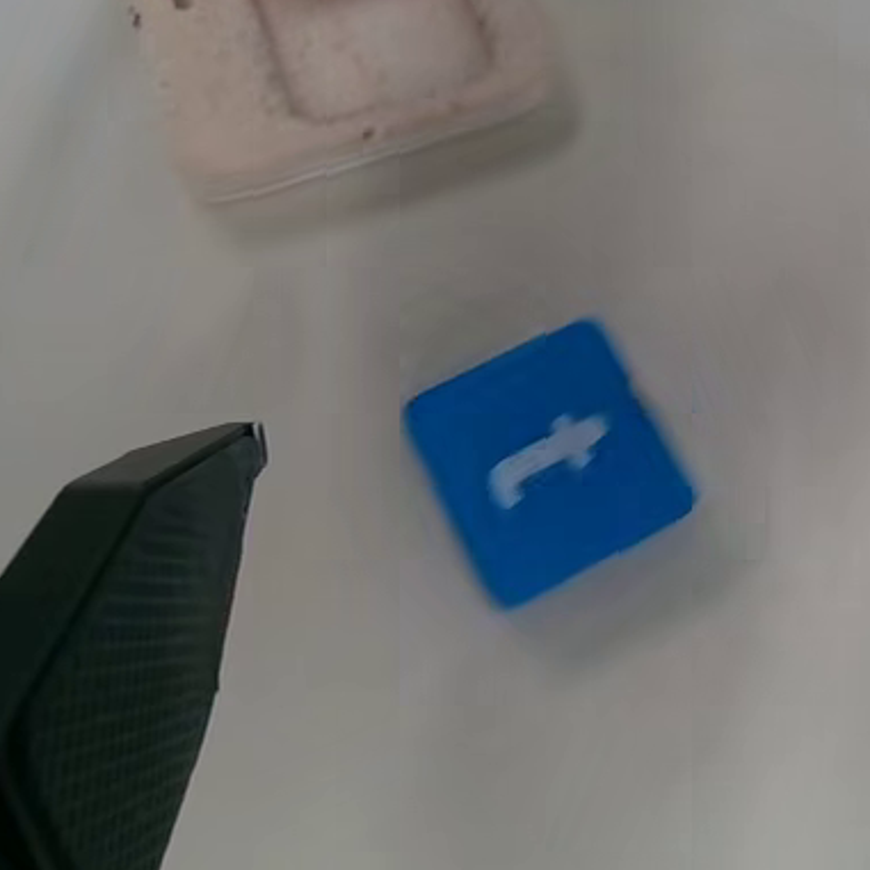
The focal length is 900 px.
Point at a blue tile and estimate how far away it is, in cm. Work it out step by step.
Position in the image: (553, 469)
Edge pixels: (493, 359), (600, 560)
Size in the image = sqrt((600 - 493)**2 + (560 - 359)**2) = 228 px
Physical size ~ 3.1 cm
Distance from the camera = focal length * physical size / size in the image = 900 * 3.1 / 228 = 12.2 cm
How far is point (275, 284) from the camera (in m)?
0.141
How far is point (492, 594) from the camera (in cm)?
11.7
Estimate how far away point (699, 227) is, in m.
0.148
